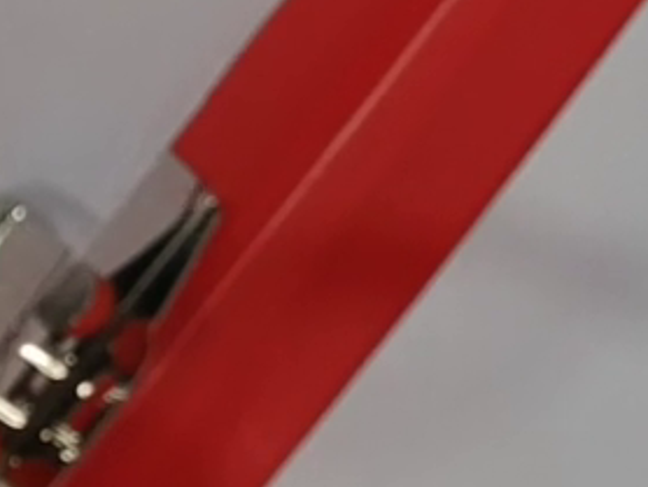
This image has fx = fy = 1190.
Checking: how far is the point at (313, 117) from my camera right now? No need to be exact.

Its depth is about 14 cm.

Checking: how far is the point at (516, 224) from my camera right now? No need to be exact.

Its depth is about 14 cm.

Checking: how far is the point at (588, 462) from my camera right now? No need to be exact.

Its depth is about 14 cm.

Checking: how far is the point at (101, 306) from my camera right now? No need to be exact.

Its depth is about 13 cm.

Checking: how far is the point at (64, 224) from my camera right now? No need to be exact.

Its depth is about 13 cm.

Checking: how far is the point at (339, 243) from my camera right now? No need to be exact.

Its depth is about 15 cm.

